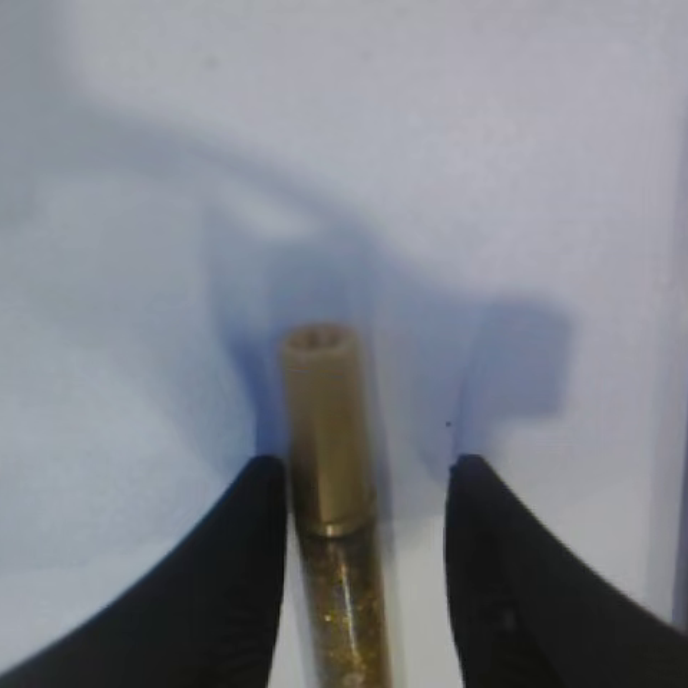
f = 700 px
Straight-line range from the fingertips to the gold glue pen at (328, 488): 0.011 m.
